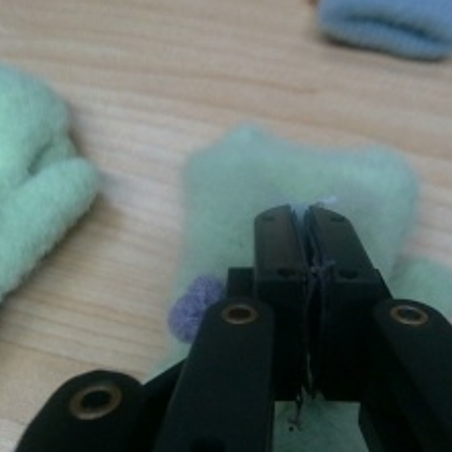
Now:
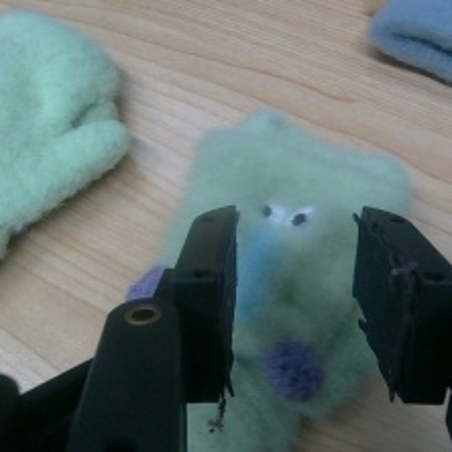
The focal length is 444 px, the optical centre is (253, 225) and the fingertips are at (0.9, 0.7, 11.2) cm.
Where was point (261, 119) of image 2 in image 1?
[243, 132]
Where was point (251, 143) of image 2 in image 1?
[240, 157]
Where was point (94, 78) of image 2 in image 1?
[43, 115]
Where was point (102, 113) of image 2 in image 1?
[60, 152]
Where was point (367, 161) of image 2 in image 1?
[356, 153]
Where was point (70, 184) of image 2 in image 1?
[45, 238]
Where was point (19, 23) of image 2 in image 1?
out of view
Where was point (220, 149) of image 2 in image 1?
[210, 169]
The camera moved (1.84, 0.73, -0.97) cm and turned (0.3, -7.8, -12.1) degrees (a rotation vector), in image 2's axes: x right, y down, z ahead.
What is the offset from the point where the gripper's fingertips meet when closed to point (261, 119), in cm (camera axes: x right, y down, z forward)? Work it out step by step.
Match in image 1: (243, 132)
Lens distortion: small
With the camera's turn undone = (243, 132) rotated by (-0.3, 7.8, 12.1) degrees = (323, 140)
Disparity in x = 323 - 261 = 62 px
Pixels from centre = 323 - 253 = 70 px
Depth = (focal length * move right - pixels from centre * move ahead) / disparity = (444 * 1.84 - 70 * (-0.97)) / 62 = (816.96 - (-67.9)) / 62 = 884.86 / 62 = 14.3 cm
Right of the camera = (x - centre x) * depth / focal length = (261 - 253) * 14.3 / 444 = 0.3 cm
Down from the camera = (y - centre y) * depth / focal length = (119 - 225) * 14.3 / 444 = -3.4 cm
From the fingertips = (right, down, depth) - fingertips = (0.3, -3.4, 14.3) - (0.9, 0.7, 11.2) = (-0.6, -4.1, 3.1) cm
Would closing now pinch that exact spot? no
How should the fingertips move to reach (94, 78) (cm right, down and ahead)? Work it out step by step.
Match in image 1: (43, 115)
Lens distortion: small
With the camera's turn undone = (43, 115) rotated by (-0.3, 7.8, 12.1) degrees = (138, 89)
Disparity in x = 138 - 94 = 44 px
Pixels from centre = 138 - 253 = -115 px
Depth = (focal length * move right - pixels from centre * move ahead) / disparity = (444 * 1.84 - (-115) * (-0.97)) / 44 = (816.96 - 111.55) / 44 = 705.41 / 44 = 16.0 cm
Right of the camera = (x - centre x) * depth / focal length = (94 - 253) * 16.0 / 444 = -5.7 cm
Down from the camera = (y - centre y) * depth / focal length = (78 - 225) * 16.0 / 444 = -5.3 cm
From the fingertips = (right, down, depth) - fingertips = (-5.7, -5.3, 16.0) - (0.9, 0.7, 11.2) = (-6.6, -6.0, 4.8) cm
Would closing now pinch that exact spot? no
